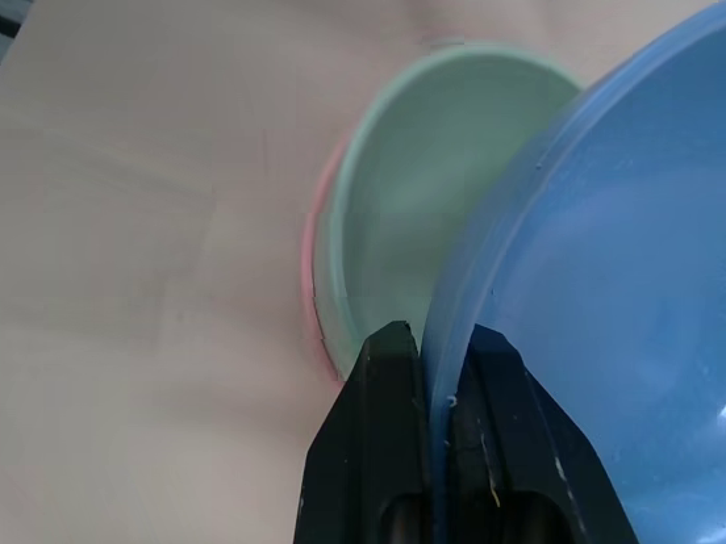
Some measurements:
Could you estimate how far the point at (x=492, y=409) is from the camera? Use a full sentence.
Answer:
From where the picture was taken, the point at (x=492, y=409) is about 6.6 centimeters away.
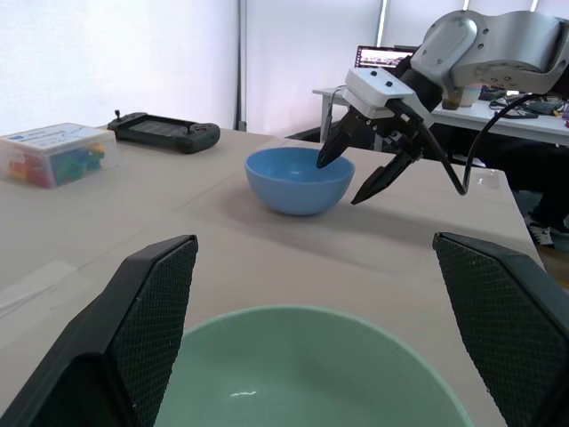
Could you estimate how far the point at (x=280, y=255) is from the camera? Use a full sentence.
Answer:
From where the picture was taken, the point at (x=280, y=255) is about 35.4 centimeters away.
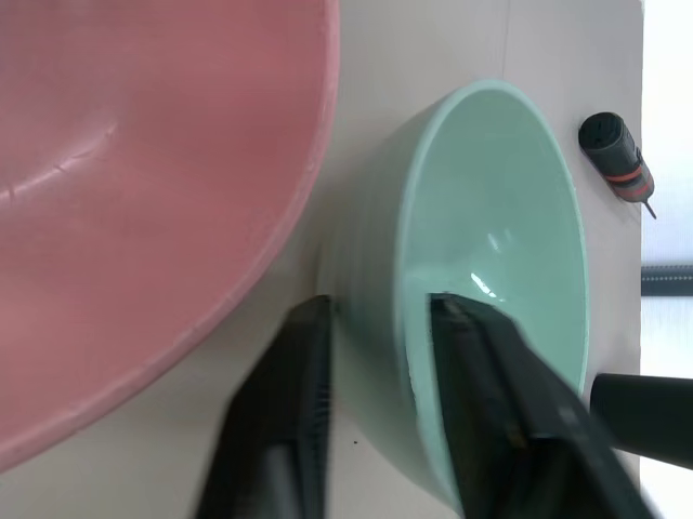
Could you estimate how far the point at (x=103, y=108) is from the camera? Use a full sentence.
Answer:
From where the picture was taken, the point at (x=103, y=108) is about 10.4 centimeters away.
